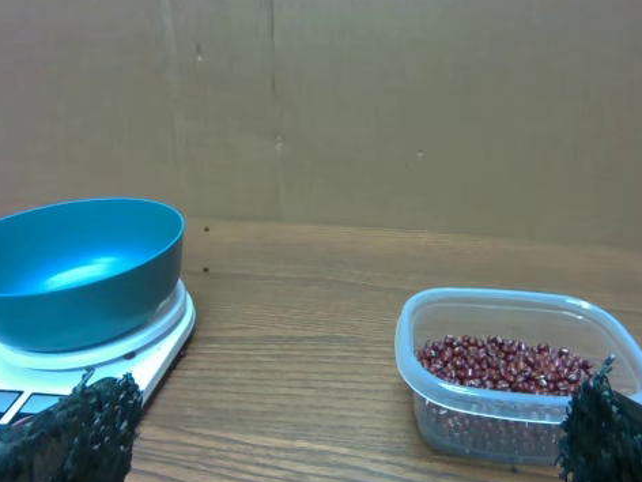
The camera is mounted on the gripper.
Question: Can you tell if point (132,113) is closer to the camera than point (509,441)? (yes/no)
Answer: No

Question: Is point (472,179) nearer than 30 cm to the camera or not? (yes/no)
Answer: No

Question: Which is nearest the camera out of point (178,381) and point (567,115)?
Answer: The nearer one is point (178,381).

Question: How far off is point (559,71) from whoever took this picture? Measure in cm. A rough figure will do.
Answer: 50 cm or so.

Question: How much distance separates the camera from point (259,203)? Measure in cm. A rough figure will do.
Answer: The depth is 65 cm.

